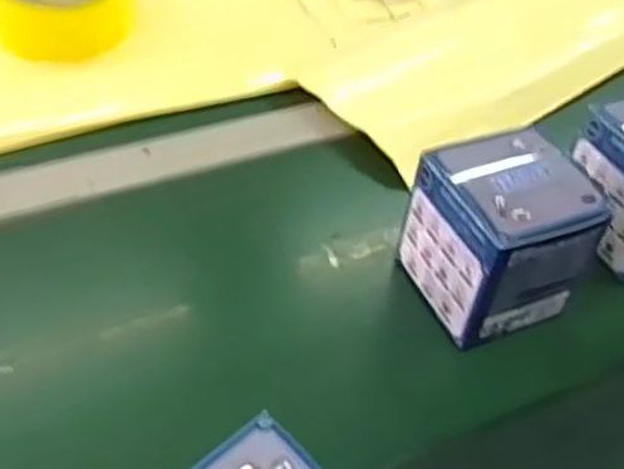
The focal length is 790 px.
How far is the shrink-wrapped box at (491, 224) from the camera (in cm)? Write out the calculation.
Edge pixels: (504, 132), (503, 334)
Actual size ≈ 11.8 cm
Size in pixels = √((504 − 503)² + (334 − 132)²) = 202 px
Depth = focal length × actual size / size in pixels = 790 × 11.8 / 202 = 46.1 cm
